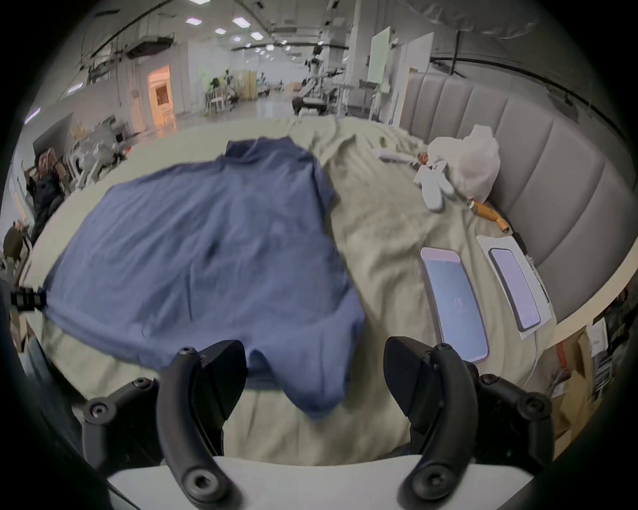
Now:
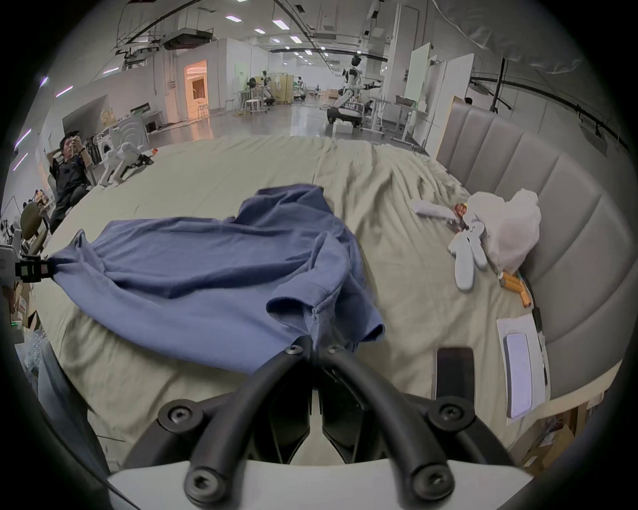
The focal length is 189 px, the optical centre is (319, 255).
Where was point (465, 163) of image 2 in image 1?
[425, 123]
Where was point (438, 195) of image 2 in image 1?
[400, 147]
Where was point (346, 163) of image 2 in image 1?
[311, 130]
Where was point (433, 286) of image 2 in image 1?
[403, 205]
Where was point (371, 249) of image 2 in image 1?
[339, 180]
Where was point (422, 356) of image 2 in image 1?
[405, 257]
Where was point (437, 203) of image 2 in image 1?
[399, 151]
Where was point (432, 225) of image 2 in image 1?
[396, 166]
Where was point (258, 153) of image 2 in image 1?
[228, 132]
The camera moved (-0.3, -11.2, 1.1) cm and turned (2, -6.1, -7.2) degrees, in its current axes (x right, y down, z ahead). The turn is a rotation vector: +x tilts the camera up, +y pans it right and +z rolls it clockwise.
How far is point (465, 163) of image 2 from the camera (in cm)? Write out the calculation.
Match in image 1: (425, 123)
Lens distortion: too large to triangulate
Depth: about 54.7 cm
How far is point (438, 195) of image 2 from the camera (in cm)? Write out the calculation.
Match in image 1: (400, 147)
Lens distortion: too large to triangulate
Depth: about 49.0 cm
